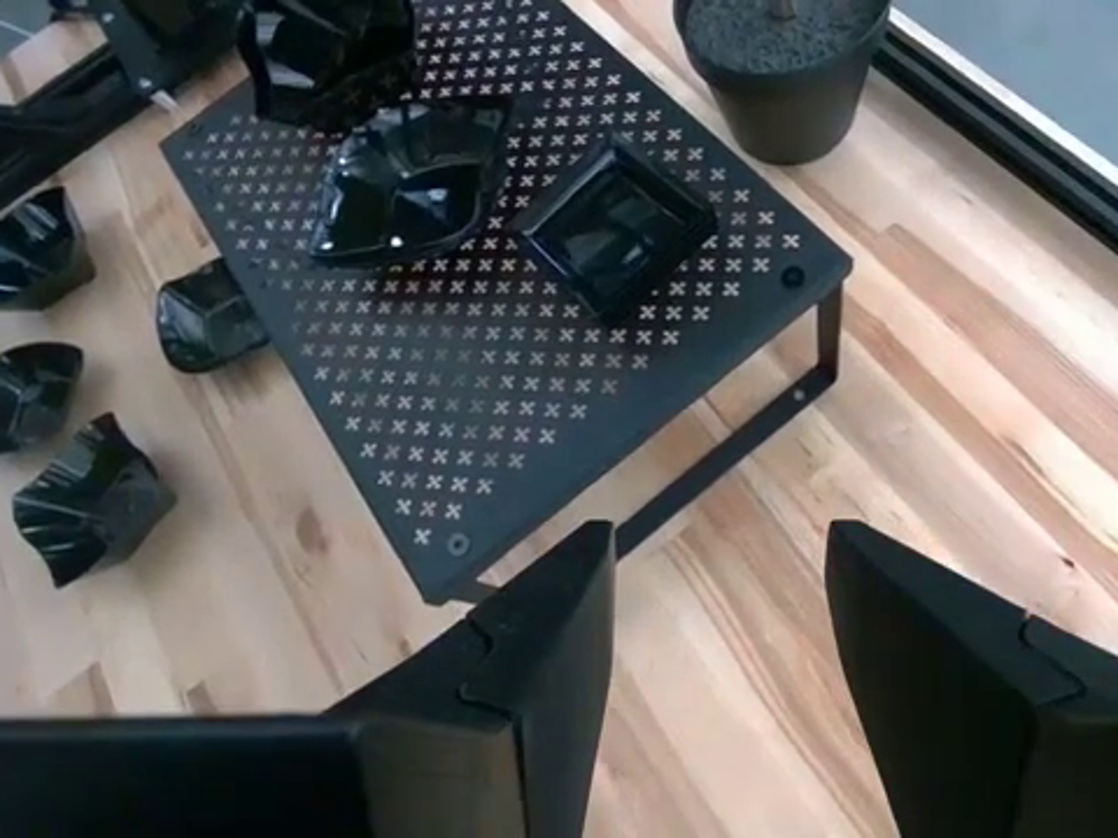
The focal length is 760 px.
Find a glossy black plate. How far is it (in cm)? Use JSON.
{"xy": [415, 175], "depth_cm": 32.9}
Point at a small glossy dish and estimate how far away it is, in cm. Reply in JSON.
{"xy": [31, 266], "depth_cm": 57.0}
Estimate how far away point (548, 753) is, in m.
0.067
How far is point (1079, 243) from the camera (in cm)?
42.7
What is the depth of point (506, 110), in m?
0.336
